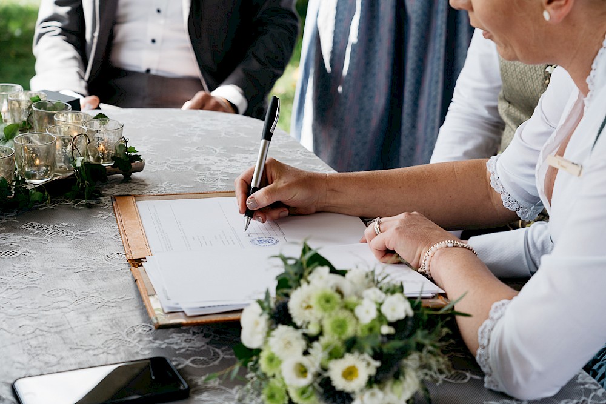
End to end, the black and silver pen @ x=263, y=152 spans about 6 inches.
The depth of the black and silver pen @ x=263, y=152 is 43 inches.
